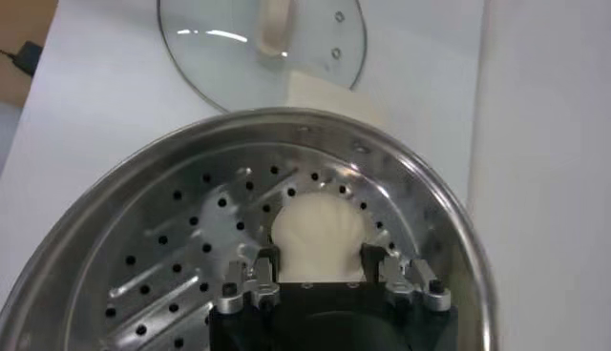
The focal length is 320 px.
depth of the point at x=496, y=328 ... 224 mm
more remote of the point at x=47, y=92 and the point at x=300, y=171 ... the point at x=47, y=92
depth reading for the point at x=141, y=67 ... 378 mm
